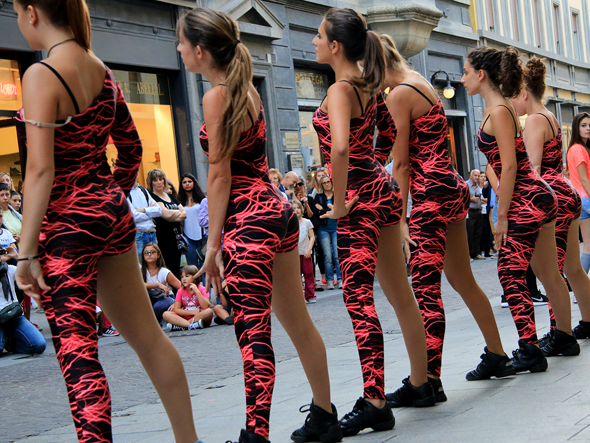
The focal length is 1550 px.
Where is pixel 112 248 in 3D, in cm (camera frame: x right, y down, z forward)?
(-68, 10, 581)

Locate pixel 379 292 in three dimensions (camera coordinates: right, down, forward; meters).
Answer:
(1.34, 1.12, 24.48)

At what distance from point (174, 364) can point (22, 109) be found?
144cm

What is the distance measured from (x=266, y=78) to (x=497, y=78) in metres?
24.6

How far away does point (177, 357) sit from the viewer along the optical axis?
644 cm

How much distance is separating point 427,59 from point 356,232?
3990cm

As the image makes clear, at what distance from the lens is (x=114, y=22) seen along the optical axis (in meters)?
27.9

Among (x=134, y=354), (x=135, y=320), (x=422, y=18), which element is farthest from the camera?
(x=422, y=18)

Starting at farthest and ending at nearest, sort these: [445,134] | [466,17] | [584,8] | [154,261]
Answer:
[584,8] → [466,17] → [154,261] → [445,134]

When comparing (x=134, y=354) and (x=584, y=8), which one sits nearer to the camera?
(x=134, y=354)

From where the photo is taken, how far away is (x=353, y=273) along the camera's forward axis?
748 cm

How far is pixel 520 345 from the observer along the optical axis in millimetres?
9612

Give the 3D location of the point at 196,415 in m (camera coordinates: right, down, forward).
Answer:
(-0.60, 1.18, 9.41)

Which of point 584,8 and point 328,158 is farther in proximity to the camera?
point 584,8

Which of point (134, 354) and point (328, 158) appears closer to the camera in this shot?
point (328, 158)

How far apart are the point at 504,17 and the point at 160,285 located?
42.0 meters

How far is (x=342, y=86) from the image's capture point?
739 centimetres

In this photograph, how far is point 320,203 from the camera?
2656cm

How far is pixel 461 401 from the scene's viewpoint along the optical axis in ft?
27.2

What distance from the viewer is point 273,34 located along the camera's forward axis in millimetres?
34283

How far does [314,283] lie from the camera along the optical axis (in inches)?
937

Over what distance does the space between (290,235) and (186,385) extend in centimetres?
81

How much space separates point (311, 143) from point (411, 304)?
97.1ft
